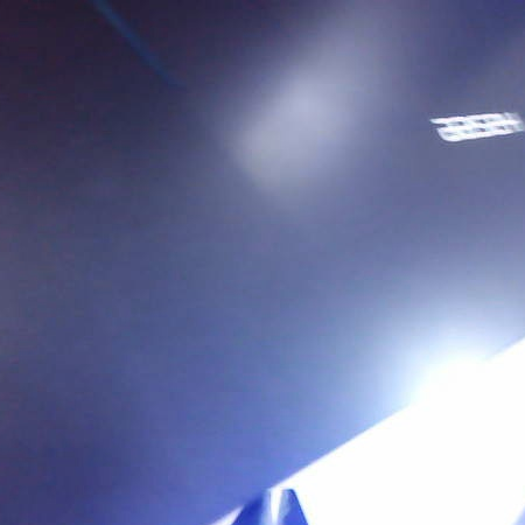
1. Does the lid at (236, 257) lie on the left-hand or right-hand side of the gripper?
left
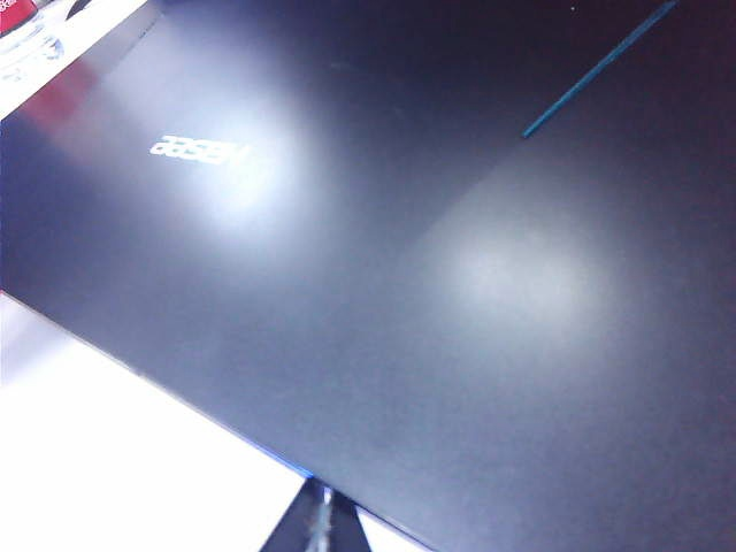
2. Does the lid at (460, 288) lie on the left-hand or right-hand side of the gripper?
right
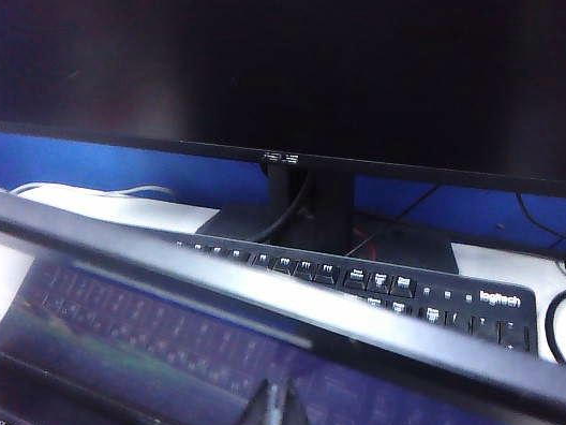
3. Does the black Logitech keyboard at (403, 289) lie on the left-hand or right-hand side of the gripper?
right
